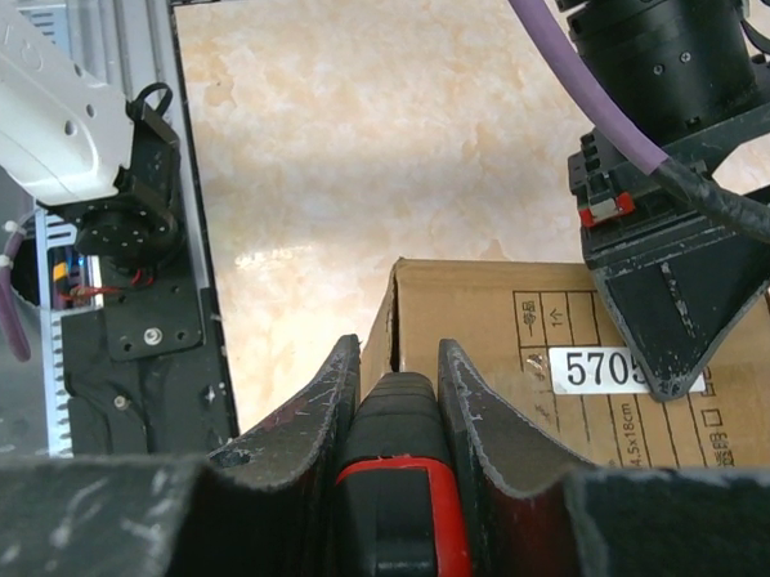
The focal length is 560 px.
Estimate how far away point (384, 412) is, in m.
0.10
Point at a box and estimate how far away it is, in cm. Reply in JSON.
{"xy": [518, 309], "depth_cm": 24.0}
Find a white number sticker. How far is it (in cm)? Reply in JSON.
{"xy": [590, 370], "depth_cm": 23.6}
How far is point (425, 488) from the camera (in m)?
0.08
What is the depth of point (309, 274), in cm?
48.0
